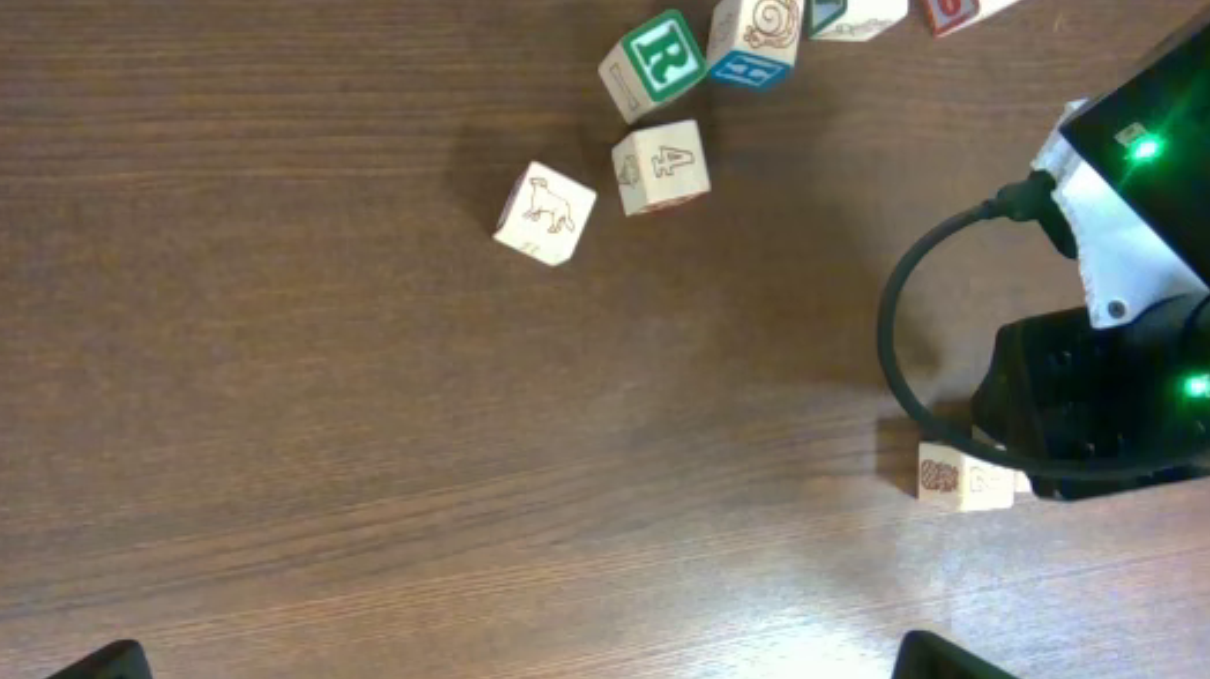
Prompt: Which side of the block at (x=550, y=204), left or right in the image, would need padding to protect it from a sideways knock against the plain pale cube at (x=966, y=483)?
Response: Right

Prompt: From the camera's view, does putting your hand on the left side of the plain pale cube at (x=966, y=483) and pushing move the plain pale cube at (x=966, y=483) toward the block at (x=550, y=204)?
Response: No

